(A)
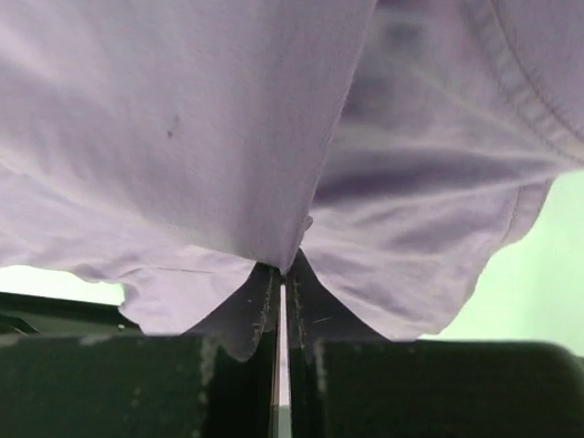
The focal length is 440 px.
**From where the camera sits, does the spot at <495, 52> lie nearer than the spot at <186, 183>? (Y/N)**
Y.

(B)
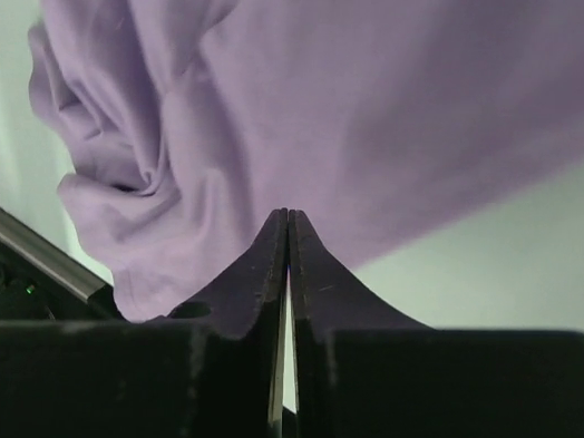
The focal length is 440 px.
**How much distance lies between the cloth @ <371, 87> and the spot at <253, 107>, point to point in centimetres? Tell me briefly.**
approx 5.5 cm

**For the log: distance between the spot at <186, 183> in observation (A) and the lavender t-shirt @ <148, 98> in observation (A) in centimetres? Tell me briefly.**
~3.9 cm

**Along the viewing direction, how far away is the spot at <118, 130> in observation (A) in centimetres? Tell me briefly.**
Roughly 19.6 cm from the viewpoint.

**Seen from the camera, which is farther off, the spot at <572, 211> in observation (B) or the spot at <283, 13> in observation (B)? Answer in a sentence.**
The spot at <283, 13> in observation (B) lies farther out.

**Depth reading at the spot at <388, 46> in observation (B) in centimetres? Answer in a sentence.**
It's about 15.8 cm away.

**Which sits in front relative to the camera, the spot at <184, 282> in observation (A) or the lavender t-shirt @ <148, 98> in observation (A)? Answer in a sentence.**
The lavender t-shirt @ <148, 98> in observation (A) is closer to the camera.

